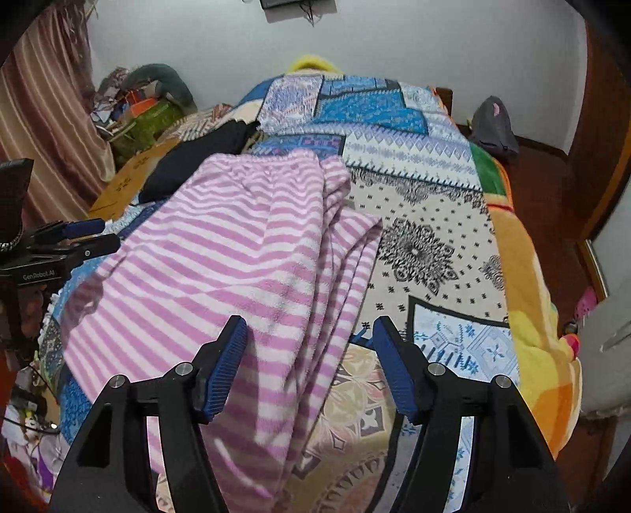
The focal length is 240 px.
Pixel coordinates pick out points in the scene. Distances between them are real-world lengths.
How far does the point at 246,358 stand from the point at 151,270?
0.12 meters

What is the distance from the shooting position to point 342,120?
15.27 inches

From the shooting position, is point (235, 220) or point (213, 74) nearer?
point (235, 220)

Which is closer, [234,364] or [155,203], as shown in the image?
[234,364]

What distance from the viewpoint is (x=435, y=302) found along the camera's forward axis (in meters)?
0.20

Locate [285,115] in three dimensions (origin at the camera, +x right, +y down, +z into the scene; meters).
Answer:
(-0.058, -0.385, 0.555)

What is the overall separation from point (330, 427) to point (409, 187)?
1.003ft

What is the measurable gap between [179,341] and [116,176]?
1066 millimetres

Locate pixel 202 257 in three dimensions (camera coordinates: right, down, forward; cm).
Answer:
(-7.9, -0.3, 17.1)

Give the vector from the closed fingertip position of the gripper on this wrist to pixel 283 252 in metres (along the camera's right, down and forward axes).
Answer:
(-0.016, -0.042, 0.023)

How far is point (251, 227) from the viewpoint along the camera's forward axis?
0.606 ft

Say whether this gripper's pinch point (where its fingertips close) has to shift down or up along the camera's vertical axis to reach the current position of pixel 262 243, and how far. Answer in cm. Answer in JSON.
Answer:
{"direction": "up", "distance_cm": 5.0}

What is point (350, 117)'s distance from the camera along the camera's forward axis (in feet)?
1.31

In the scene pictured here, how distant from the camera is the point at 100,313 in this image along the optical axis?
0.454ft

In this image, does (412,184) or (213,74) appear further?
(213,74)

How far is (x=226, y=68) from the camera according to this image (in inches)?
46.40

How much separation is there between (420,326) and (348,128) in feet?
1.11

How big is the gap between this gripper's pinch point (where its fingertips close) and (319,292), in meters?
0.03

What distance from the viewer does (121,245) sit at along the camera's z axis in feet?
0.64

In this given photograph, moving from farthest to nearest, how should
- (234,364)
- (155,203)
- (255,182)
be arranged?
1. (155,203)
2. (255,182)
3. (234,364)

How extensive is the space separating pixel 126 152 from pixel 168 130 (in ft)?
2.13

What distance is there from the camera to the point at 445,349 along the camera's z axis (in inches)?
6.56

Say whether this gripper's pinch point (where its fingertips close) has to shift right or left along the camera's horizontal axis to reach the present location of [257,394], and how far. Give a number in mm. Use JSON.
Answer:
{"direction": "left", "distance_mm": 25}

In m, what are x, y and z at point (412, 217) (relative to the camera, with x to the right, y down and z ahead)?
(0.128, -0.054, 0.274)

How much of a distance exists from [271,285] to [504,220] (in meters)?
0.34

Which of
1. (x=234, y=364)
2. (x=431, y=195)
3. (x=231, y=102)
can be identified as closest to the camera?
(x=234, y=364)

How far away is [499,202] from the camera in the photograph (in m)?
0.29
